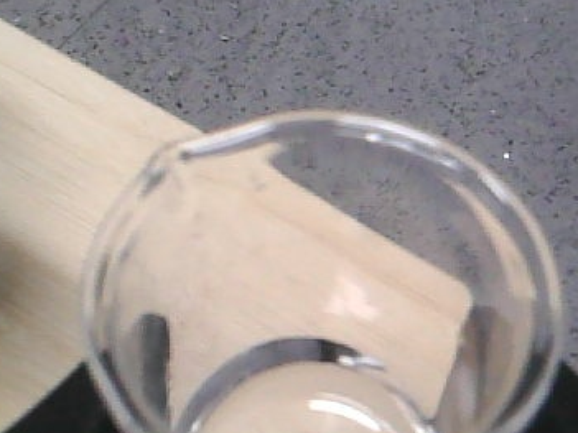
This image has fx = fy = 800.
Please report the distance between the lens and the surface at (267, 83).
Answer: 36.0 cm
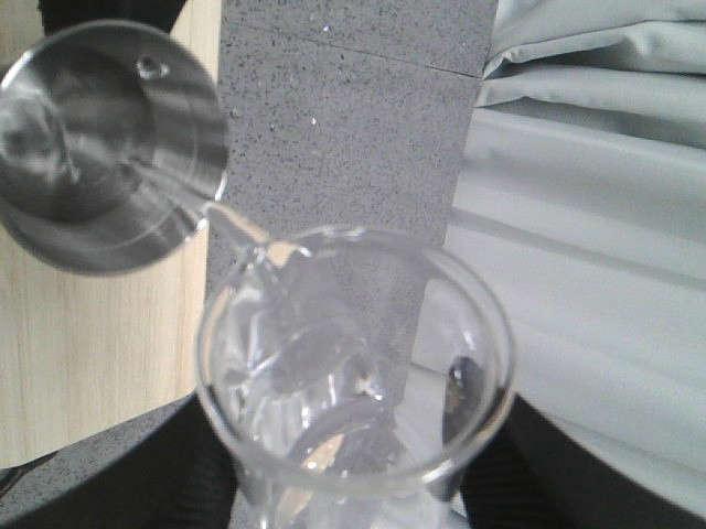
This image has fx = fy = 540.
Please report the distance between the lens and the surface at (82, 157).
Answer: 10.7 cm
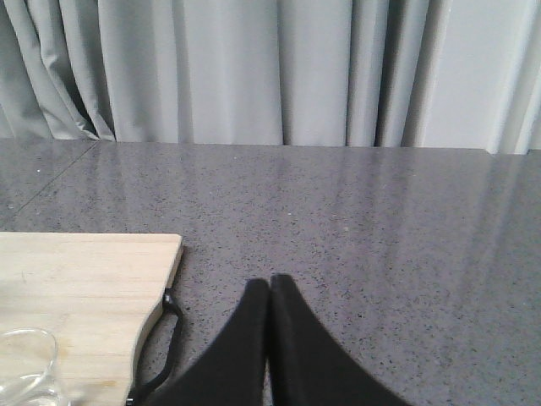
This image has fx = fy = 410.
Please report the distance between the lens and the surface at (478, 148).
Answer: 74.3 cm
